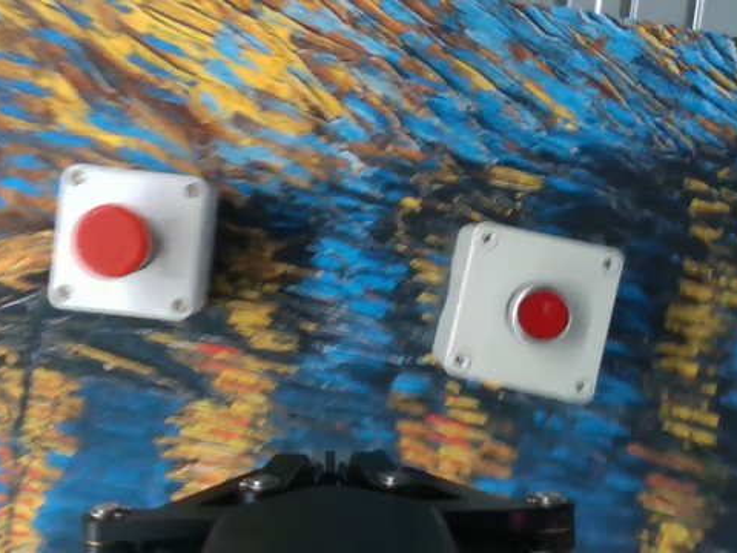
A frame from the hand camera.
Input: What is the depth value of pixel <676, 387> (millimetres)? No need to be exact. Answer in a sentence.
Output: Pixel <676, 387> is at a depth of 434 millimeters.
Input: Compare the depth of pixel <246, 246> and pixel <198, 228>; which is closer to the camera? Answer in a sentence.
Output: Out of pixel <246, 246> and pixel <198, 228>, closest to the camera is pixel <198, 228>.
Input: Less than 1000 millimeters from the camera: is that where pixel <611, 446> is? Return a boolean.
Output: True
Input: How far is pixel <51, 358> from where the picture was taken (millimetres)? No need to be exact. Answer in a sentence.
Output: Pixel <51, 358> is at a depth of 411 millimeters.
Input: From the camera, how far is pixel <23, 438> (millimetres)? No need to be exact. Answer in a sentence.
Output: The image puts pixel <23, 438> at a depth of 412 millimeters.
